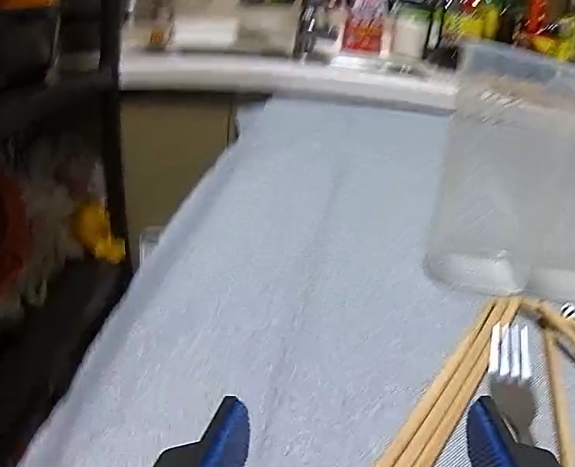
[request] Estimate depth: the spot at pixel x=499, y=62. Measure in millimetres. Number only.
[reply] 232
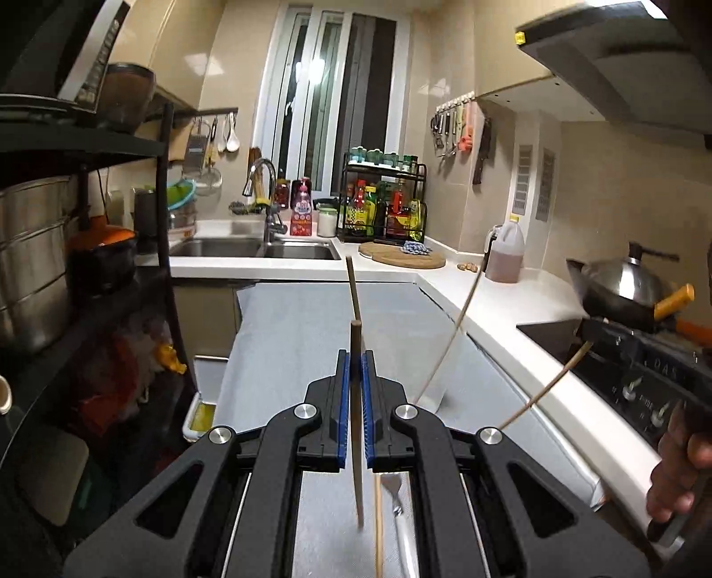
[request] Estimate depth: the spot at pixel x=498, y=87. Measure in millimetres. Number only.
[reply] 660
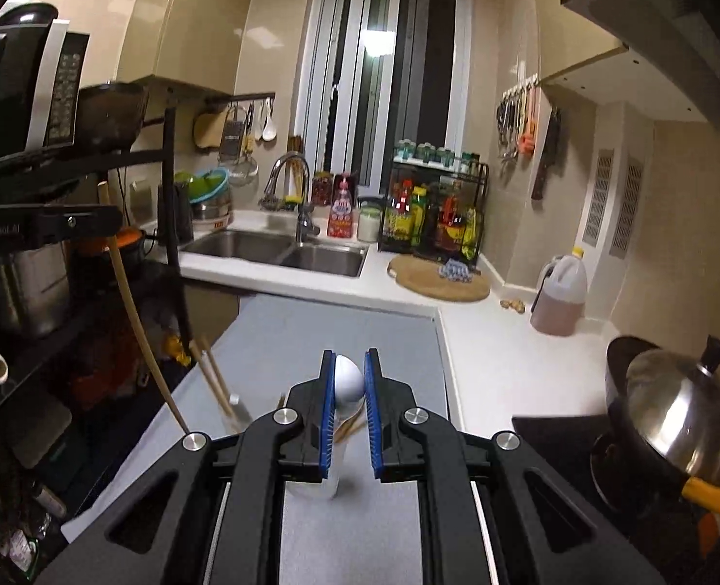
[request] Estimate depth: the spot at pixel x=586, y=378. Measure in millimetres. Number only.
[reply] 538
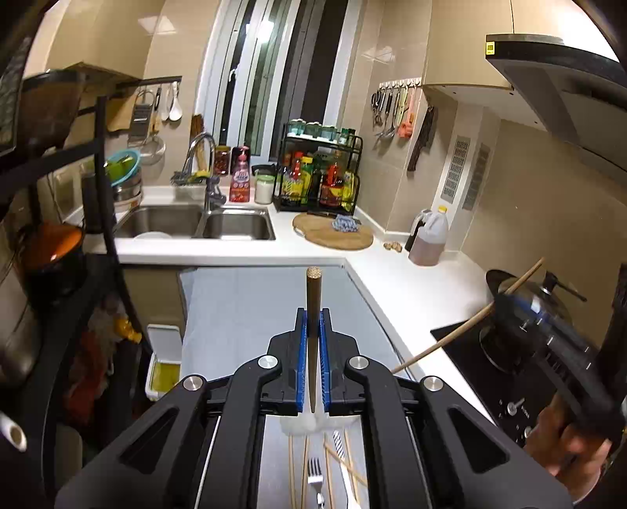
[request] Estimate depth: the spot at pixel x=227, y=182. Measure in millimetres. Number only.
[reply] 1159
